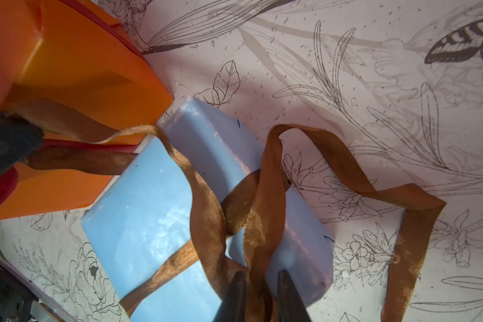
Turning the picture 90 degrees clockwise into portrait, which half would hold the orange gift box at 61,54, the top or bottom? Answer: top
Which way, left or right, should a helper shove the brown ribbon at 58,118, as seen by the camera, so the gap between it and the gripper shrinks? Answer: right
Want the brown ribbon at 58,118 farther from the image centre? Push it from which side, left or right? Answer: right
